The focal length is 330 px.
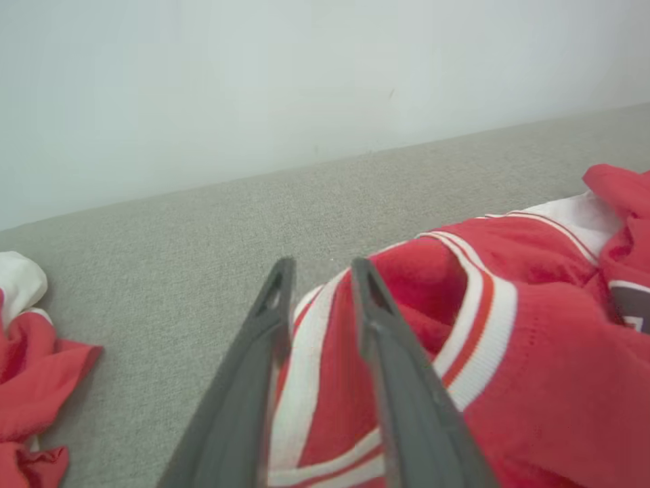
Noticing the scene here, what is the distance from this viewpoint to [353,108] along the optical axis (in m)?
0.492

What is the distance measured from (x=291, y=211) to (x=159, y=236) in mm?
109

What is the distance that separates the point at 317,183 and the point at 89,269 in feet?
0.668

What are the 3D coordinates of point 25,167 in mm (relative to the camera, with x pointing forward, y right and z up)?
(411, -399, 103)

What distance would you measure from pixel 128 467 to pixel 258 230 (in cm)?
16.8

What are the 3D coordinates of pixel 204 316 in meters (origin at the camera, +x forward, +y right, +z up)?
(0.196, -0.074, -0.044)

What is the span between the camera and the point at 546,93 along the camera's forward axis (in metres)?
0.566

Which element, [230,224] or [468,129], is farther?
[468,129]

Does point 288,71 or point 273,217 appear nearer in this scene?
point 273,217

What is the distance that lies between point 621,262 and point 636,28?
62.0 cm

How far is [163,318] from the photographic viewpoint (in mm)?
196

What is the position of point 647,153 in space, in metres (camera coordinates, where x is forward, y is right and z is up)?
(0.337, 0.334, 0.094)

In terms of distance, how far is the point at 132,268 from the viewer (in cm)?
23.1

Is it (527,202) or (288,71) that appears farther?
(288,71)

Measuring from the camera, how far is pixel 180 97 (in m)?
0.418

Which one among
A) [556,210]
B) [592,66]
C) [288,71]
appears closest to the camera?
[556,210]

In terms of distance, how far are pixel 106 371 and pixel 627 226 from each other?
0.318 meters

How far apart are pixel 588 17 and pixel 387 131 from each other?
0.350 m

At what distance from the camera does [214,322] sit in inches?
7.57

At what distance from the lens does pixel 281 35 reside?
0.409 m

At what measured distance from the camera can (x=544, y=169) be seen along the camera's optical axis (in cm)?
31.6

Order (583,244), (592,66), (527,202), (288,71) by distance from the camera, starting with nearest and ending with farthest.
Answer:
1. (583,244)
2. (527,202)
3. (288,71)
4. (592,66)

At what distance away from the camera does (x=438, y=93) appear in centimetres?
51.4
